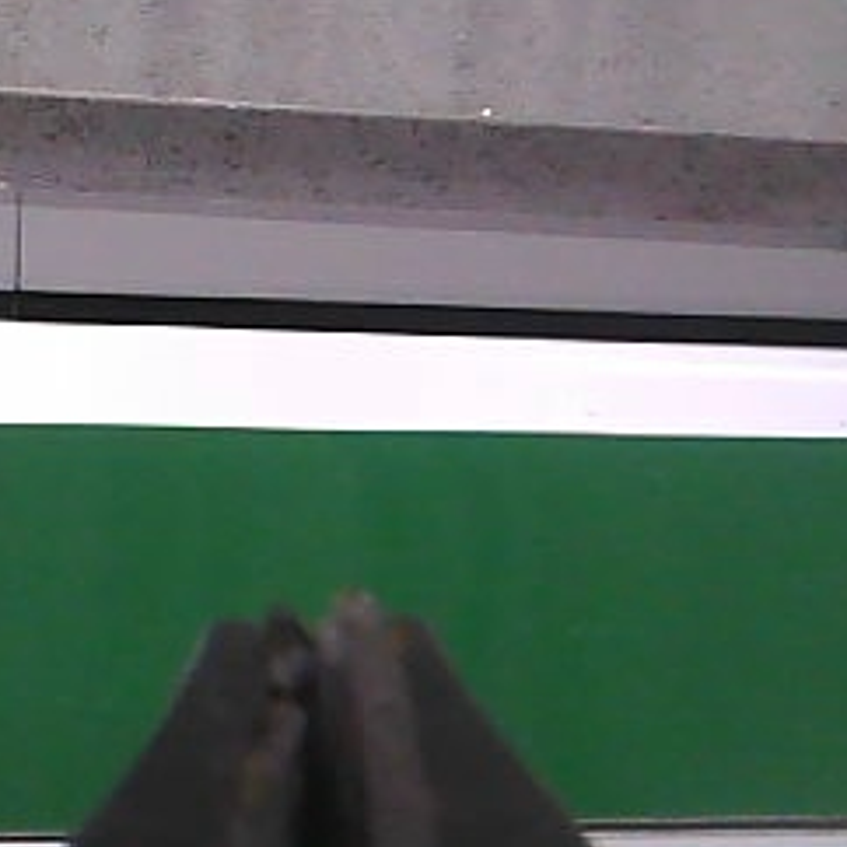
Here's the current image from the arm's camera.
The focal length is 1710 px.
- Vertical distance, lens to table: 33.5 cm.
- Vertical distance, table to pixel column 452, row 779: 26.9 cm.
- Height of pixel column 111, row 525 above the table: 6.8 cm.
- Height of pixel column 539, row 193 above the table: 6.6 cm.
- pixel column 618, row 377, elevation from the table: 0.0 cm.
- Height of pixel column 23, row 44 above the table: 9.6 cm.
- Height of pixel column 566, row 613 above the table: 6.9 cm.
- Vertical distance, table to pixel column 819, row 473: 6.9 cm.
